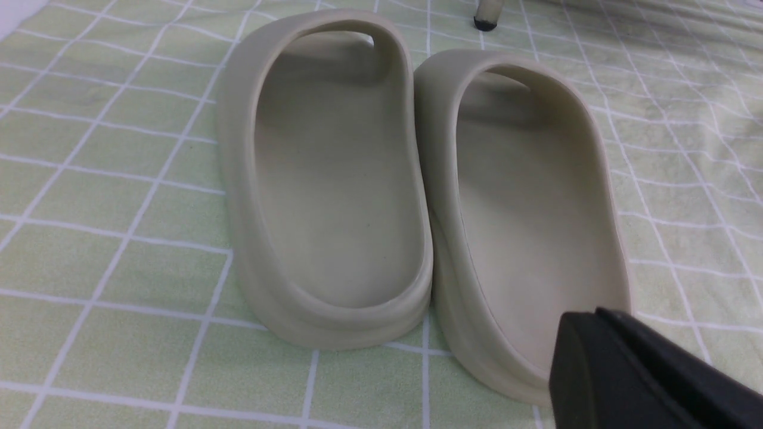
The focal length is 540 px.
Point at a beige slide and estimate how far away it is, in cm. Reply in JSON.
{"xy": [524, 196], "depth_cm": 30.0}
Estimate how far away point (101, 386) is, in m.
0.206
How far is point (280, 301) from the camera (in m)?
0.216
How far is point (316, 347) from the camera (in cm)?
22.5
